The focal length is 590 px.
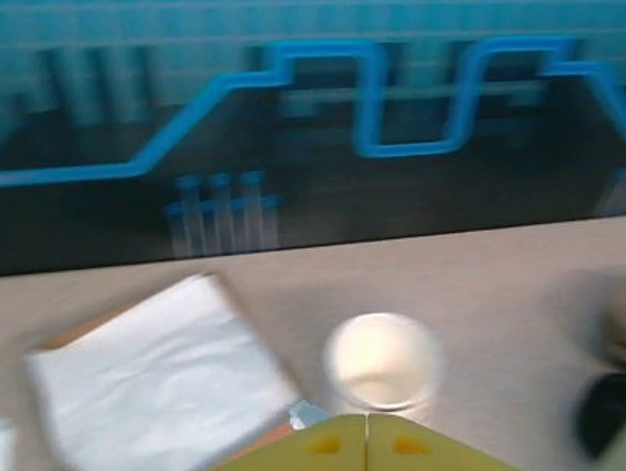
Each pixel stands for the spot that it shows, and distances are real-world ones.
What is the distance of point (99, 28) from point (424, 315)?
18.71 inches

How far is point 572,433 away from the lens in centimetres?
61.4

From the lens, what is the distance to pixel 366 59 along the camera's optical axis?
2.057ft

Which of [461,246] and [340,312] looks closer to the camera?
[340,312]

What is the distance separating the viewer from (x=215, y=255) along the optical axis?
0.787 meters

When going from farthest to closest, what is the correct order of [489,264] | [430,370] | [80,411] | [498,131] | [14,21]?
[489,264], [498,131], [80,411], [14,21], [430,370]

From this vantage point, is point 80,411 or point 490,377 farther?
point 490,377

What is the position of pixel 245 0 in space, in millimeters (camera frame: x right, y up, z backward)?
(-64, 224, -565)

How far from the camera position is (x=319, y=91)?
25.38 inches

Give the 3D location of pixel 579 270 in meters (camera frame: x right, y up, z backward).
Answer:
(0.367, -0.048, -0.783)

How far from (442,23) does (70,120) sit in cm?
40.1

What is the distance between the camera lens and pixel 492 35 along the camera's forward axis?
0.626 m

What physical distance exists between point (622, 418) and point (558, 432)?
67 millimetres

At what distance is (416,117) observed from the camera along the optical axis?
2.255ft

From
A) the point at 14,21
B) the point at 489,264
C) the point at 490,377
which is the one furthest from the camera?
the point at 489,264

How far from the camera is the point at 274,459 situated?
2.95 inches

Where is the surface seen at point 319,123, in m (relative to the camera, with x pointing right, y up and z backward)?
(0.009, 0.128, -0.673)

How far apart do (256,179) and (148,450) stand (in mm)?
319

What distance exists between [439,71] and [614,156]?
0.313 meters

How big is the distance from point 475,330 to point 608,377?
0.161 m

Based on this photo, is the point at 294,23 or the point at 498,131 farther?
the point at 498,131

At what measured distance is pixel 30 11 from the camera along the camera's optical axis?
1.789ft

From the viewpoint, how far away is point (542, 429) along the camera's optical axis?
61.8cm
